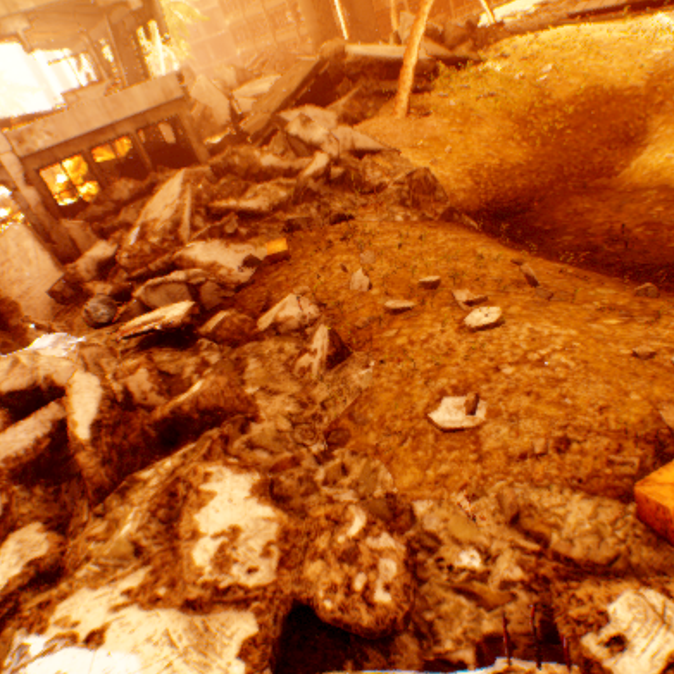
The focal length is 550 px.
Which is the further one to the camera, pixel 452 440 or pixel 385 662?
pixel 452 440

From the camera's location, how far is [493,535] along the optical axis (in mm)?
4554

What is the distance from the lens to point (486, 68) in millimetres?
19447

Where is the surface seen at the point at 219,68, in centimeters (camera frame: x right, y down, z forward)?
(-689, -1613, 3335)

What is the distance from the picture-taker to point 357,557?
169 inches

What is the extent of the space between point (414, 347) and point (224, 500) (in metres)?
2.93

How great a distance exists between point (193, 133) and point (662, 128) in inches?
575

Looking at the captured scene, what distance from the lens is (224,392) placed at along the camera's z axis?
6248 millimetres

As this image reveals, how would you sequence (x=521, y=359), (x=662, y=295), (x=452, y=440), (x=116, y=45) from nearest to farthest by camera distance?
(x=452, y=440) < (x=521, y=359) < (x=662, y=295) < (x=116, y=45)

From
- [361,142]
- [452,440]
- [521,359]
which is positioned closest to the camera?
[452,440]

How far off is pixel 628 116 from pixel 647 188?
4976 mm

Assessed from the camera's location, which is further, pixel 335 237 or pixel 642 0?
pixel 642 0

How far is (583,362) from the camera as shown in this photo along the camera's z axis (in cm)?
575

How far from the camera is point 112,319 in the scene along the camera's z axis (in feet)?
34.0

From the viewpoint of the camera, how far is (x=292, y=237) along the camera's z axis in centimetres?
1073

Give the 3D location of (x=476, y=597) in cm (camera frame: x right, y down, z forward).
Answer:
(109, 201, 423)

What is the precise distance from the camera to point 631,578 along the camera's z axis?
3702 millimetres

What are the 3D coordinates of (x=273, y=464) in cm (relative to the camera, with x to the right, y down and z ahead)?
(-64, 132, 581)

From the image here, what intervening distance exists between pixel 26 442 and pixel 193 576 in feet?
9.84

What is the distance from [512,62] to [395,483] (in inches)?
732

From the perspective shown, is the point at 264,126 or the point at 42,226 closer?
the point at 42,226

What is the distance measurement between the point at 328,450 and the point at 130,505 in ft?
6.49

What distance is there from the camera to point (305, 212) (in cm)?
1174
